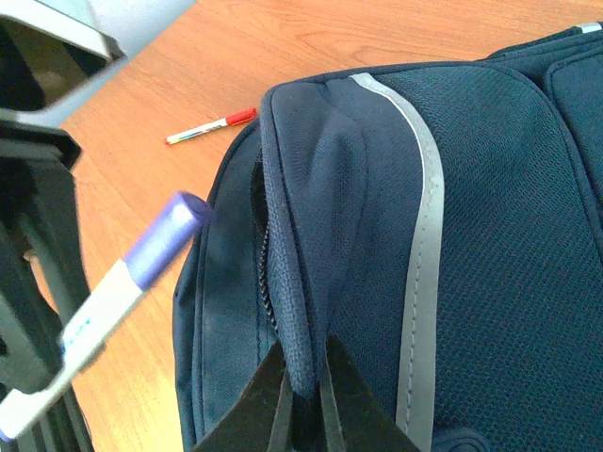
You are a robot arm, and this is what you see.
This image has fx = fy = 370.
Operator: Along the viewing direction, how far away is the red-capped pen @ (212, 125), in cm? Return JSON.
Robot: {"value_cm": 48.7}
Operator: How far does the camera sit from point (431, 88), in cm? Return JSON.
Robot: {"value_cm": 17.6}
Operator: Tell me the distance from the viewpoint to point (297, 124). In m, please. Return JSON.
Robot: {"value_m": 0.130}
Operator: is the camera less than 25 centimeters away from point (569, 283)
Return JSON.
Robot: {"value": true}
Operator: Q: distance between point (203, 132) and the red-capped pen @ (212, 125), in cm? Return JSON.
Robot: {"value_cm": 1.6}
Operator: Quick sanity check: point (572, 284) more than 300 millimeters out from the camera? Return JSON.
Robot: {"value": false}
